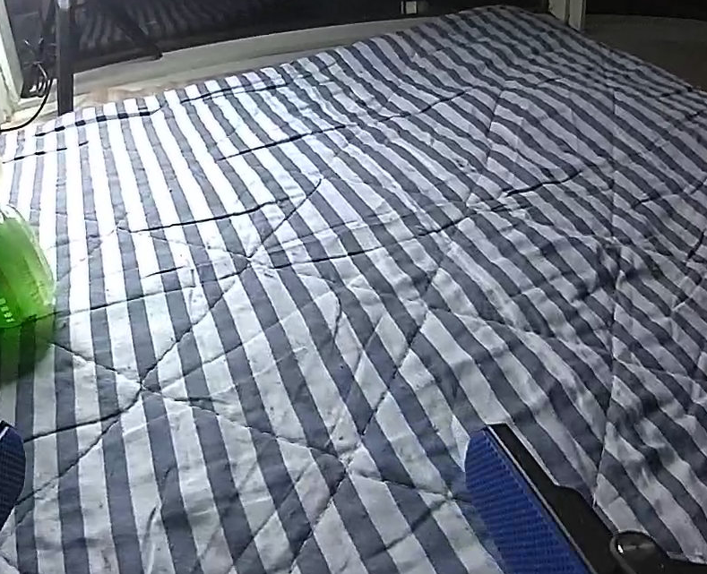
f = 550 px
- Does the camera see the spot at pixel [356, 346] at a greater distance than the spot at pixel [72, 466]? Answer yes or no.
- yes
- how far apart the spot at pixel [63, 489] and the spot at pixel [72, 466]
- 13 mm
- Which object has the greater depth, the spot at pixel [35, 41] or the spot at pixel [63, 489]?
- the spot at pixel [35, 41]
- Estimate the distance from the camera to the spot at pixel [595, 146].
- 434 mm
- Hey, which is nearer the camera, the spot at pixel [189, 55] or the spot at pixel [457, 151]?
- the spot at pixel [457, 151]
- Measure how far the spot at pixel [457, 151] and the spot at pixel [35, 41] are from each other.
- 544 mm
